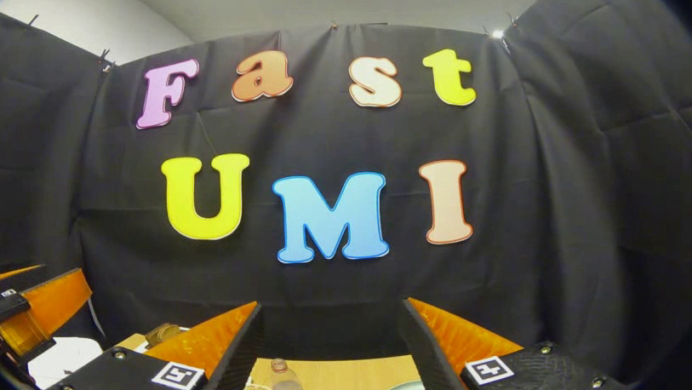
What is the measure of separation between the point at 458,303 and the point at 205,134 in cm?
115.2

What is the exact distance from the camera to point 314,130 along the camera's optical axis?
0.94 meters

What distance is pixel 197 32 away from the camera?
1917 mm

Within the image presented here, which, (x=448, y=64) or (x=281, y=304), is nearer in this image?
(x=281, y=304)

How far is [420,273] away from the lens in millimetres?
868

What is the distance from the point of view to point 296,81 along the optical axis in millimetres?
963

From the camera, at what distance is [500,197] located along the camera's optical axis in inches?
36.12

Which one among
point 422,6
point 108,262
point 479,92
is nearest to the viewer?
point 108,262

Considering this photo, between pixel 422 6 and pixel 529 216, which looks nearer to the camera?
pixel 529 216

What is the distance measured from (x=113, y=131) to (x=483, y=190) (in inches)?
58.49

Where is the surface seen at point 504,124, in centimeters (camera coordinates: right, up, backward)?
(66.7, 32.6, -97.2)

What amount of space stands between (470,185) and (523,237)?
321mm

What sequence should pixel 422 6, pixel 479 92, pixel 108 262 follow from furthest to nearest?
pixel 422 6, pixel 479 92, pixel 108 262

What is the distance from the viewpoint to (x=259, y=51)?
0.97m

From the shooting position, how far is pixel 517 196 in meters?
0.91

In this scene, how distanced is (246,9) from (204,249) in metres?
2.30

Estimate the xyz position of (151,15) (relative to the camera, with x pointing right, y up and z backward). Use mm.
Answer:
(-1730, 1855, -1460)

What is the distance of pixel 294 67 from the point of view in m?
0.97

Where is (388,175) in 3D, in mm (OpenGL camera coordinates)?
(146, 73, -923)

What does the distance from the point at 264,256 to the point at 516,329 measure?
1.02 metres

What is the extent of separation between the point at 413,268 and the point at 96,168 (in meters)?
1.28

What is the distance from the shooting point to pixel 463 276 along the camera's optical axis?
863mm
